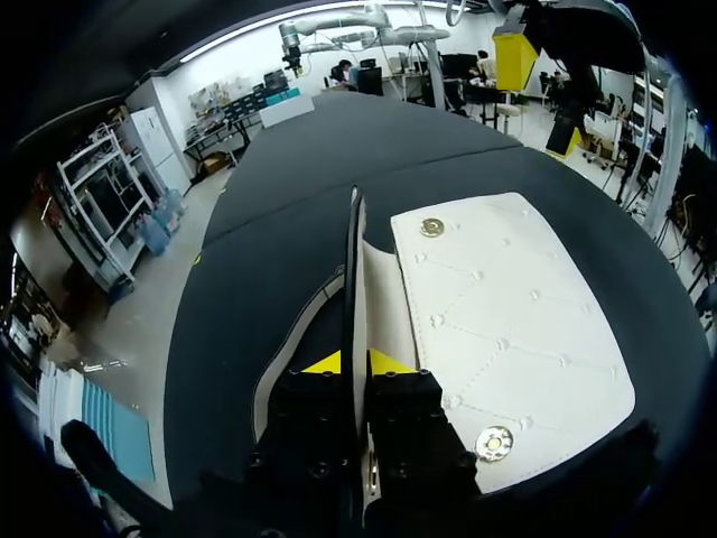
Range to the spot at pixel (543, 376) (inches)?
About 4.4 in
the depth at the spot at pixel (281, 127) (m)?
About 0.974 m
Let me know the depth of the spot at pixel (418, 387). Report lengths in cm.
About 7.9 cm
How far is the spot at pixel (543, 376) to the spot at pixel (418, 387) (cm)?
About 11.4 cm
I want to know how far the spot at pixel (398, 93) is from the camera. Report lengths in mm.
About 4103 mm
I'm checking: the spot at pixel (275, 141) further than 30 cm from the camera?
Yes
